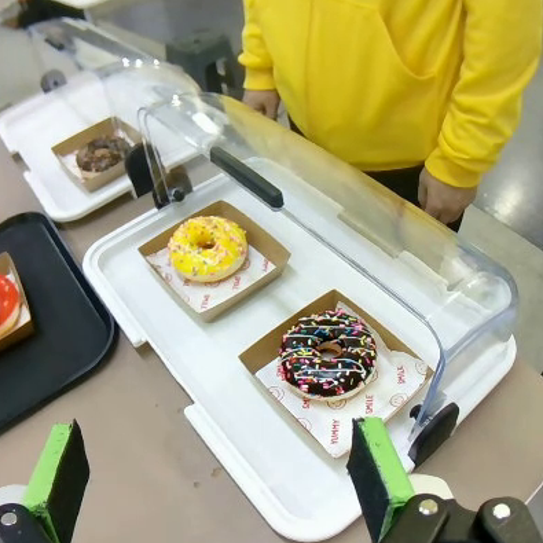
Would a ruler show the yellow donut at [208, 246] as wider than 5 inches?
no
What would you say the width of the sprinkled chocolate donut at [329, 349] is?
I'd say 3.6 inches.
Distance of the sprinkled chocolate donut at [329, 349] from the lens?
Looks like 18.2 inches.
